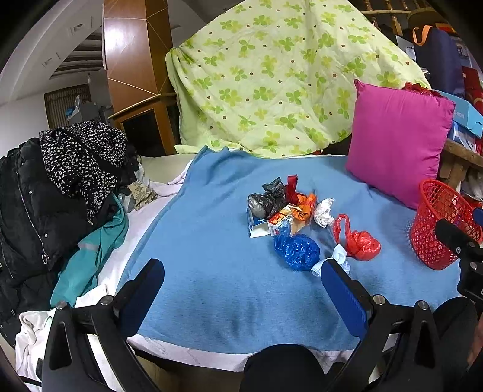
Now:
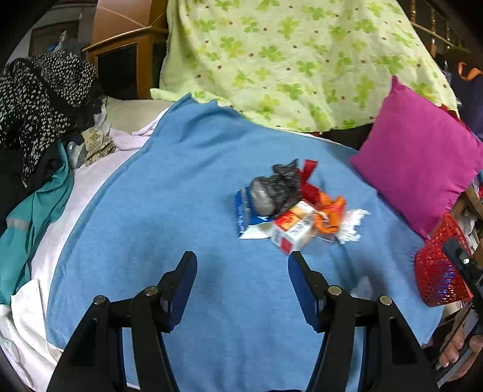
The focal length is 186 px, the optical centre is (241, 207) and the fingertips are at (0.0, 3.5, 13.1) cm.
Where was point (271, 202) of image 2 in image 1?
[261, 207]
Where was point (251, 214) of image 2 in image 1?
[253, 219]
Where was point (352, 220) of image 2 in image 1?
[322, 208]
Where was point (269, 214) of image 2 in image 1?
[263, 217]
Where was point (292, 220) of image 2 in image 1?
[279, 218]
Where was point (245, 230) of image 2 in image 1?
[251, 230]
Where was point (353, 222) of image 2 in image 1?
[323, 208]
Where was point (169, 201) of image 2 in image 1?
[202, 223]
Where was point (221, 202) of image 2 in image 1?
[238, 218]
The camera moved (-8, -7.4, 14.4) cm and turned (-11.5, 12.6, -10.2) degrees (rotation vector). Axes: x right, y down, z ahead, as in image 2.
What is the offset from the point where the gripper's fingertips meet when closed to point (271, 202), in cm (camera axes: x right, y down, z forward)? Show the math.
In image 1: (261, 207)
Lens distortion: small
Without the rotation = (261, 207) rotated by (11.5, -12.6, 10.2) degrees = (223, 169)
Disparity in x = 223 − 271 = -48 px
Pixels from centre = 223 − 241 = -18 px
Depth = (focal length × move right − pixels from centre × move ahead) / disparity = (186 × (-8) − (-18) × 14.4) / (-48) = (-1488 − (-259.2)) / (-48) = -1228.8 / (-48) = 25.6 cm
Right of the camera ≈ 4.3 cm
Down from the camera ≈ -0.7 cm
From the fingertips = (right, down, depth) − fingertips = (4.3, -0.7, 25.6) − (0.0, 3.5, 13.1) = (4.3, -4.2, 12.5) cm
Between the fingers? no
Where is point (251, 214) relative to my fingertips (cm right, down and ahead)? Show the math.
In image 1: (253, 219)
Lens distortion: small
Without the rotation = (253, 219) rotated by (11.5, -12.6, 10.2) degrees = (213, 180)
Disparity in x = 213 − 251 = -38 px
Pixels from centre = 213 − 241 = -28 px
Depth = (focal length × move right − pixels from centre × move ahead) / disparity = (186 × (-8) − (-28) × 14.4) / (-38) = (-1488 − (-403.2)) / (-38) = -1084.8 / (-38) = 28.5 cm
Right of the camera = (x − centre x) × depth / focal length = (251 − 241) × 28.5 / 186 = 1.5 cm
Down from the camera = (y − centre y) × depth / focal length = (214 − 207) × 28.5 / 186 = 1.1 cm
From the fingertips = (right, down, depth) − fingertips = (1.5, 1.1, 28.5) − (0.0, 3.5, 13.1) = (1.5, -2.4, 15.4) cm
Between the fingers? no
